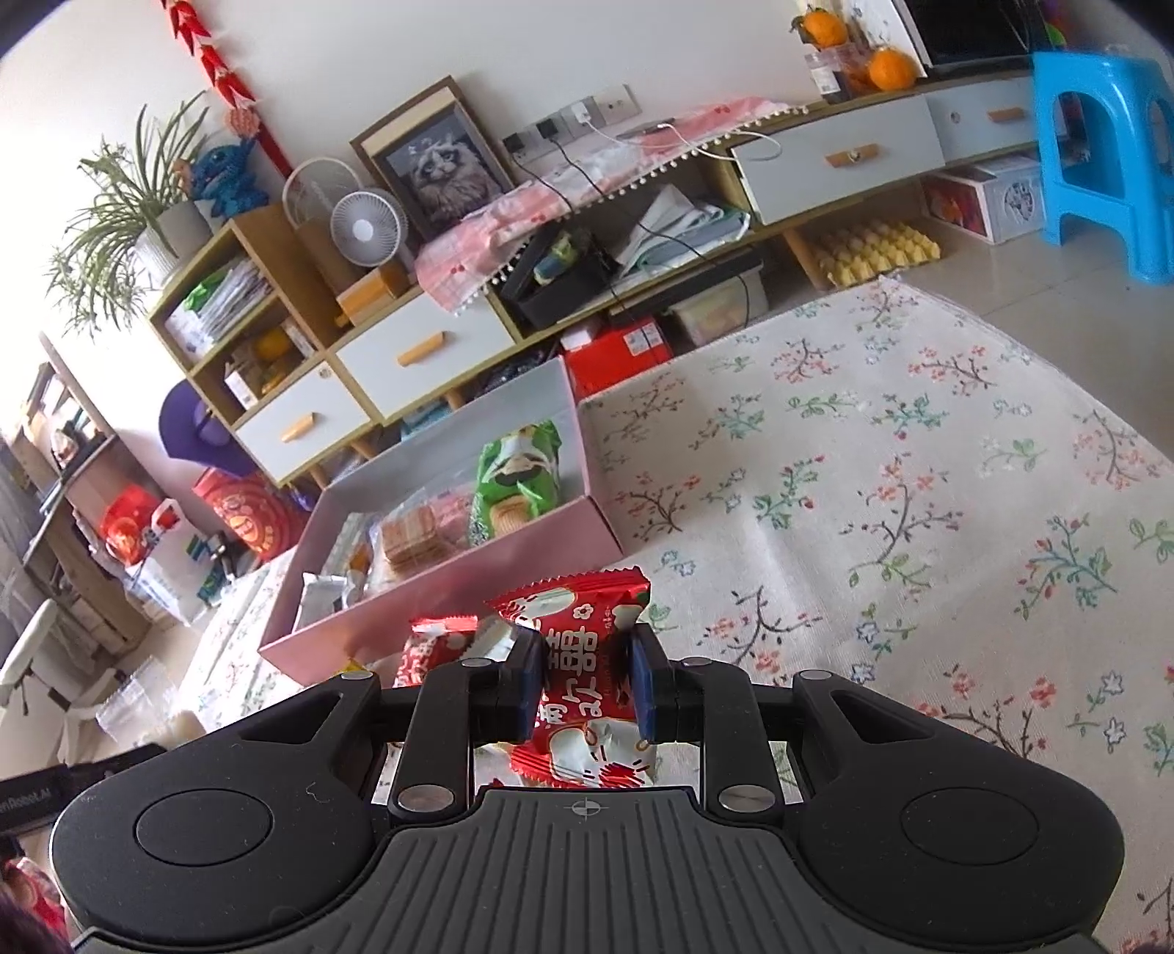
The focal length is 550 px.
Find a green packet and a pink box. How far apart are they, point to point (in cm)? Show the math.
Green packet: pixel (515, 488), depth ≈ 30.5 cm
Pink box: pixel (572, 538), depth ≈ 27.5 cm
Gap across the image ≈ 4.2 cm
Depth gap = 30.5 - 27.5 = 3.0 cm
Distance = √(gap across the image² + depth gap²) = √(4.2² + 3.0²) = 5.2 cm
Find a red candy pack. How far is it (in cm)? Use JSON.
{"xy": [585, 743], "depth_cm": 13.5}
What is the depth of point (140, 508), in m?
1.37
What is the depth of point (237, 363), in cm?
112.3
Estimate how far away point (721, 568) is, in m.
0.25
